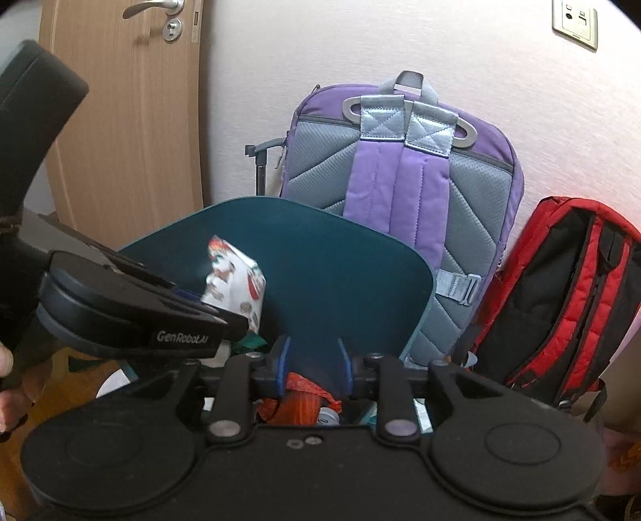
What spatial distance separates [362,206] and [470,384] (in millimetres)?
275

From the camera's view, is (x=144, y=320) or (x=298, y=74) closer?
(x=144, y=320)

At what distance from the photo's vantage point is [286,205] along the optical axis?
310 mm

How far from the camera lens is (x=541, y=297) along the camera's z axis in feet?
1.162

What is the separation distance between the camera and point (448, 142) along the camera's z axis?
0.263 metres

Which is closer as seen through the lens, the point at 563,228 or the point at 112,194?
the point at 563,228

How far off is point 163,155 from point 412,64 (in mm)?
564

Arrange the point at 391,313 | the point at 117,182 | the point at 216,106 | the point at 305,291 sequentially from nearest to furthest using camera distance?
the point at 391,313 < the point at 305,291 < the point at 216,106 < the point at 117,182

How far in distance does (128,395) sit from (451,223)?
12.91 inches

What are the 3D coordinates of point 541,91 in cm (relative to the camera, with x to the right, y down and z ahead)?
(34.2, -27.5, 28.8)

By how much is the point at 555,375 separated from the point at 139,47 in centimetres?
105.6

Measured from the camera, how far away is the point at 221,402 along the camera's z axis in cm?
6.6

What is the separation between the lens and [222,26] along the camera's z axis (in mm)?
470

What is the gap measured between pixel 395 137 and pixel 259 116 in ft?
1.288

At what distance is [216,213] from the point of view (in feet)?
0.942

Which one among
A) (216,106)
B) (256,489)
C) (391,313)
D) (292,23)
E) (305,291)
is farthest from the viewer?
(216,106)

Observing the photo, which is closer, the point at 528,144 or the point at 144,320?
the point at 144,320

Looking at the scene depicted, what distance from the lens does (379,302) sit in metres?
0.291

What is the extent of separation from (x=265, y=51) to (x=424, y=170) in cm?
44.8

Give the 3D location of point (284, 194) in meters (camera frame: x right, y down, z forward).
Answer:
(-0.044, -0.110, 0.407)

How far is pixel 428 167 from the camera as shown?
0.277 m

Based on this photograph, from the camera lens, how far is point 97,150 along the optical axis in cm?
63.2

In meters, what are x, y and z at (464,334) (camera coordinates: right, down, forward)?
(0.225, 0.094, 0.406)
